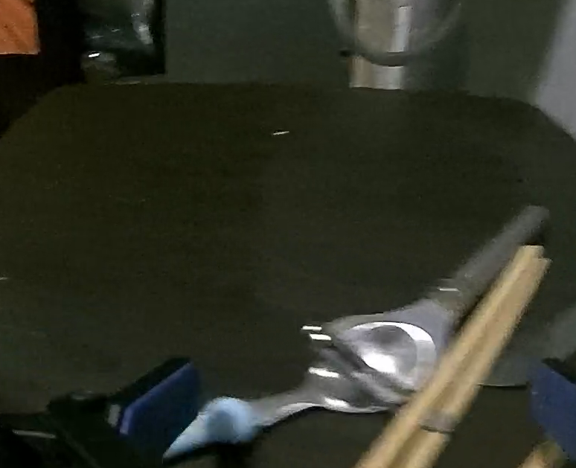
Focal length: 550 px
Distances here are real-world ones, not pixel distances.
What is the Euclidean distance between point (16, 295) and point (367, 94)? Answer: 34.1 centimeters.
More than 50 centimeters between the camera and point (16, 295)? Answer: No.
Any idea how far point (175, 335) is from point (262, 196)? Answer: 11.9 centimeters.
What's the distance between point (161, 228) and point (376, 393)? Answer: 15.2 centimeters.
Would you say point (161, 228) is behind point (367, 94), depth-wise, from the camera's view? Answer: No.
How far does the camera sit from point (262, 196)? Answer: 31.3 centimeters.
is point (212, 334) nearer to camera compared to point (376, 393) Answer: No.
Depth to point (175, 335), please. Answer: 21.6 centimeters.
